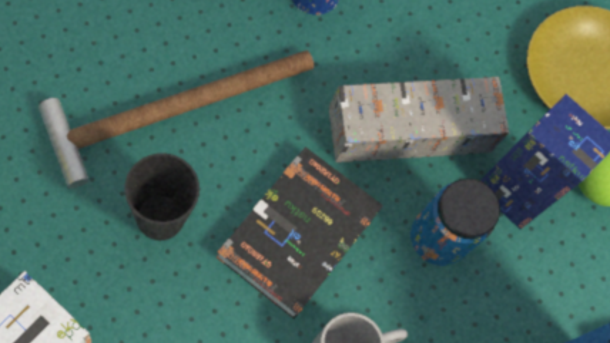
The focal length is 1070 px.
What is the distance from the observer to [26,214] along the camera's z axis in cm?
124.9

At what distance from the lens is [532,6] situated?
4.728 feet

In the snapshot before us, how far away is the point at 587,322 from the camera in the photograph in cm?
131.0

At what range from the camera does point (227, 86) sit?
1.31 meters

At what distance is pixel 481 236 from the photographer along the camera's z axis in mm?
1197

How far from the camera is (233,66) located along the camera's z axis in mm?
1351

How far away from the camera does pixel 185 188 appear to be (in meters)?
1.22

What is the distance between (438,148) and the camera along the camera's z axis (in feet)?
4.34
